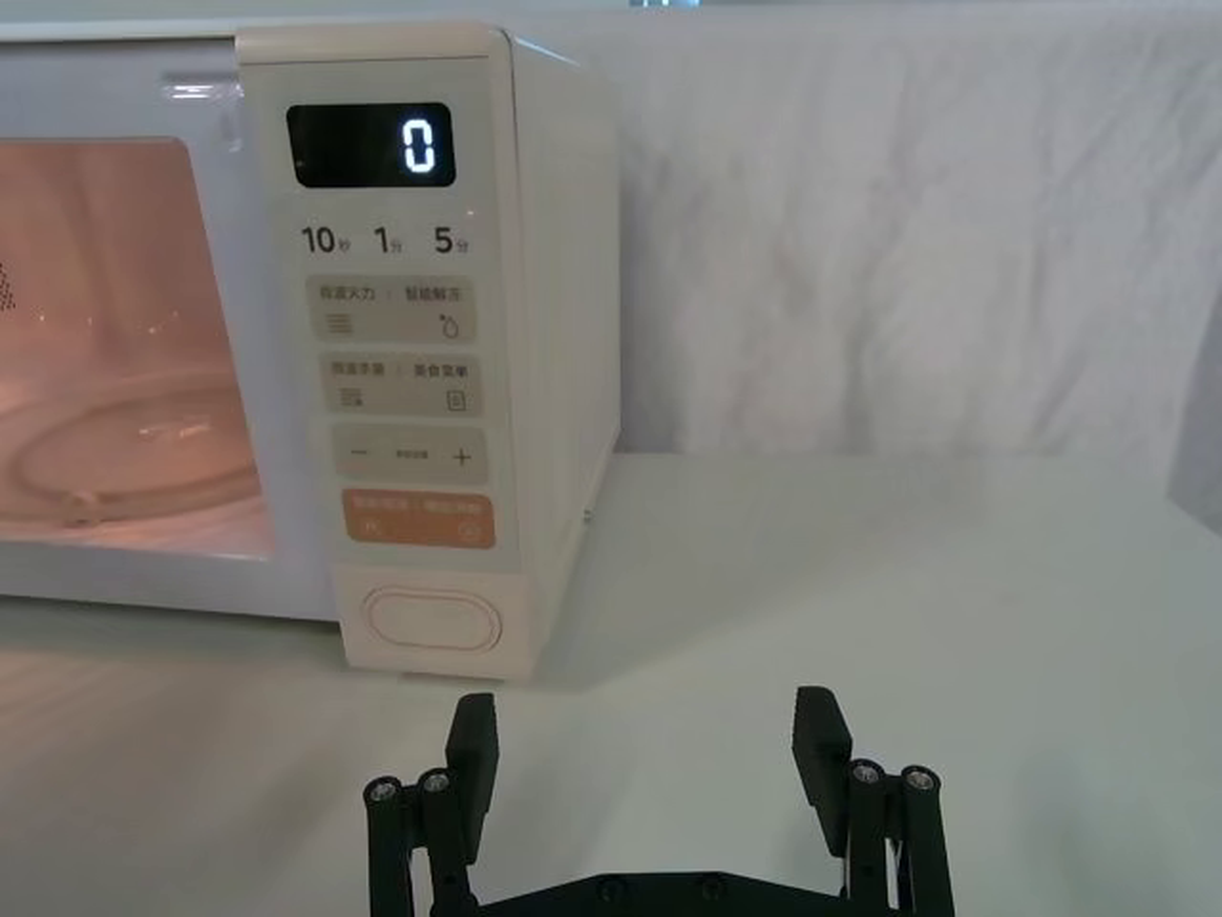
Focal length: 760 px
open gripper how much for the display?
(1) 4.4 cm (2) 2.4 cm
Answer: 2
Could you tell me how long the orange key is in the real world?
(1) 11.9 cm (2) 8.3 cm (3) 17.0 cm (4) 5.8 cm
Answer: 4
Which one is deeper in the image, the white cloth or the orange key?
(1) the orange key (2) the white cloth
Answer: 2
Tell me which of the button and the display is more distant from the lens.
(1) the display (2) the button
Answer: 2
